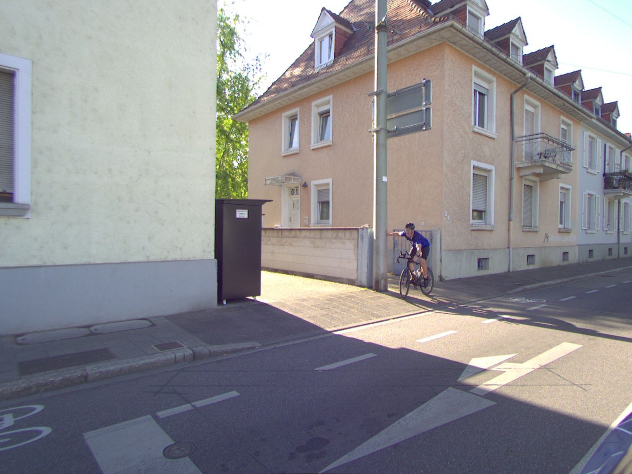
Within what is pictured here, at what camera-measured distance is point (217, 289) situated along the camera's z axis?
719 cm

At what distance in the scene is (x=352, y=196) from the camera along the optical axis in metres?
15.1

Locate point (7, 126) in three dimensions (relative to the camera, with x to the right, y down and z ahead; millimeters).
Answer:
(-4249, -1459, 5346)

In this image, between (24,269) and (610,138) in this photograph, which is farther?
(610,138)

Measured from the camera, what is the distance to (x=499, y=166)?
14.4 metres

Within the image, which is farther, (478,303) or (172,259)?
(478,303)

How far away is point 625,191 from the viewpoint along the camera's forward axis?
913 inches

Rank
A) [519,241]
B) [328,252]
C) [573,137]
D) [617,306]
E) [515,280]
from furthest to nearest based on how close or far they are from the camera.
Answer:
[573,137] → [519,241] → [515,280] → [328,252] → [617,306]

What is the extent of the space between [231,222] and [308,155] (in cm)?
1024

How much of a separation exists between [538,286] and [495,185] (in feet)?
13.7

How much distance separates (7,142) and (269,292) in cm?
538

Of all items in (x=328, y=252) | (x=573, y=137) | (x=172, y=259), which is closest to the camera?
(x=172, y=259)

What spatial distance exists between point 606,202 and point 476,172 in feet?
50.1

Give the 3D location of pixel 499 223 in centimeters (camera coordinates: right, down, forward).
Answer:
(675, -48, 1452)

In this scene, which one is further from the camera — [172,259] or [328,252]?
[328,252]

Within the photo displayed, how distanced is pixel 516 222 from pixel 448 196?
4.98 metres

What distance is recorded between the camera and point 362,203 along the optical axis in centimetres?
1471

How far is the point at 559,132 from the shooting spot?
18.3 meters

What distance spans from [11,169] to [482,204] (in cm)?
1336

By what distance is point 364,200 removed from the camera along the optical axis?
1462 cm

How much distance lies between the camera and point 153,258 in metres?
6.51

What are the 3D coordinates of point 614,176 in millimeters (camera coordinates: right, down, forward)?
(17736, -3475, 23449)

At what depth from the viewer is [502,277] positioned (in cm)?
1269
